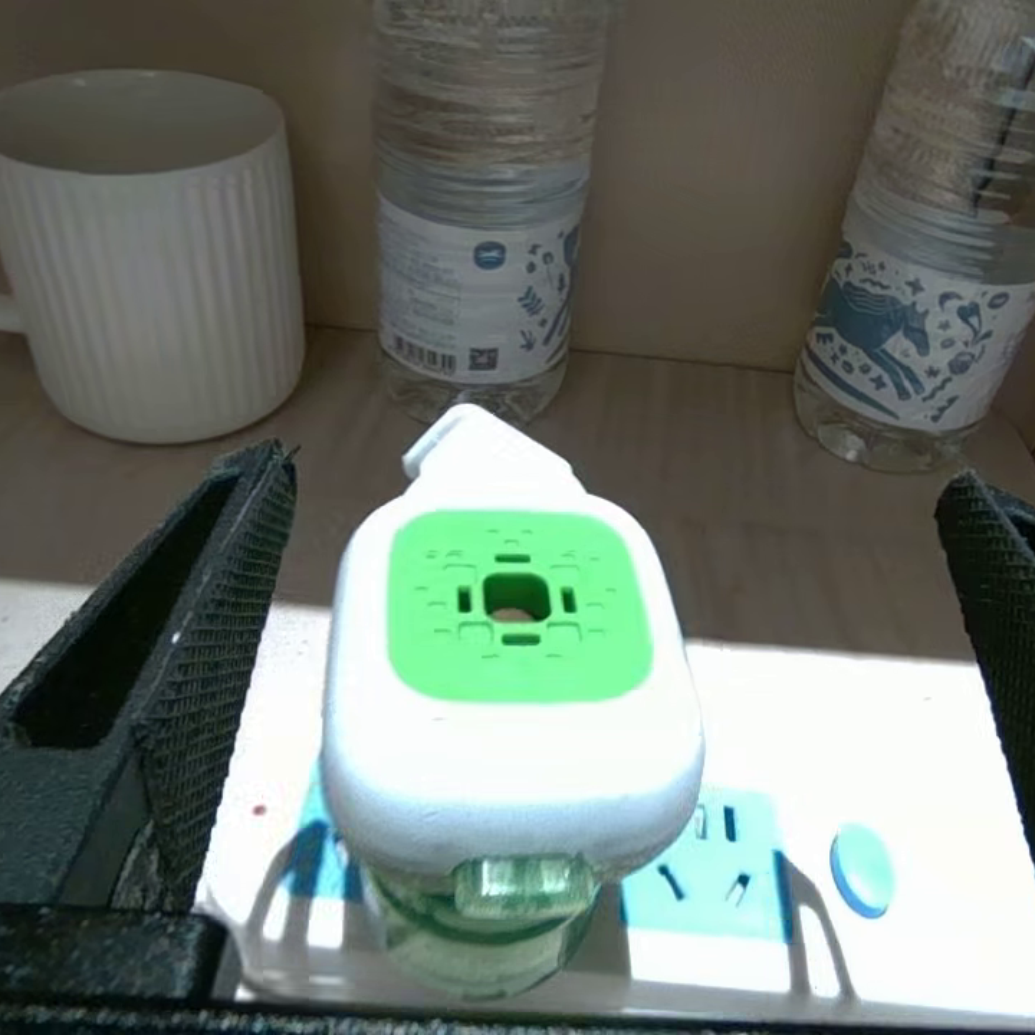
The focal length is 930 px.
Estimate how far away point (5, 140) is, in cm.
29.0
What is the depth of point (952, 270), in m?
0.292
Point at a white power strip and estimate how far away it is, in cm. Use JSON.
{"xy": [848, 738], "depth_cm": 25.0}
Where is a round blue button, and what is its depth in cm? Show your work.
Pixel: (861, 857)
Edges: (862, 825), (862, 914)
Apparent size = 914 - 825 = 89 px
Actual size ≈ 1.8 cm
Distance = focal length × actual size / apparent size = 930 × 1.8 / 89 = 18.8 cm
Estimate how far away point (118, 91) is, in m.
0.313
